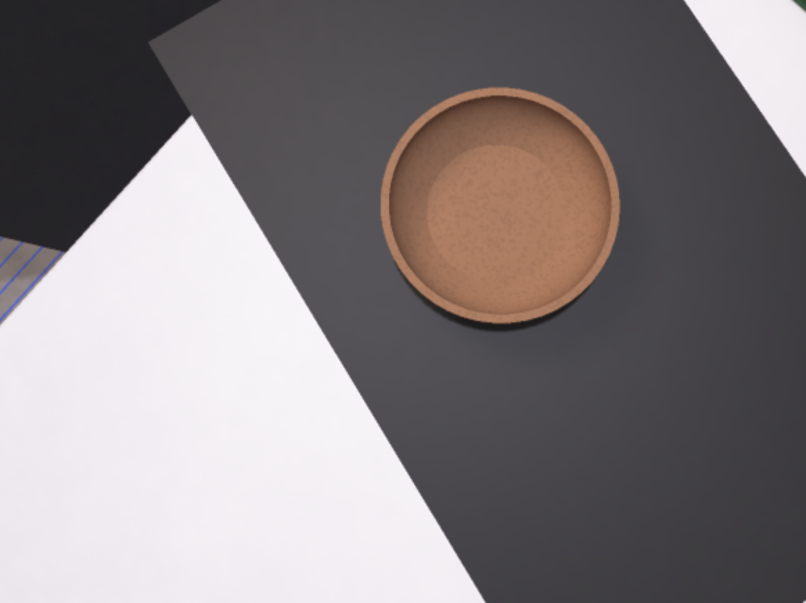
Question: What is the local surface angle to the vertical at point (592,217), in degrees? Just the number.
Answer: 43

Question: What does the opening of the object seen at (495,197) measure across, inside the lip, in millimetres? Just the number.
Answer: 108

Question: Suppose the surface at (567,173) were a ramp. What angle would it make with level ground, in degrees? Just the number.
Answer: 33

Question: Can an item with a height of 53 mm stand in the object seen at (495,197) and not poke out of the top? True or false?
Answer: False.

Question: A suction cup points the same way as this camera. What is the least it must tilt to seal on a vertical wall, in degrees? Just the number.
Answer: 85

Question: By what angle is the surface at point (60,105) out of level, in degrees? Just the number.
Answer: 90

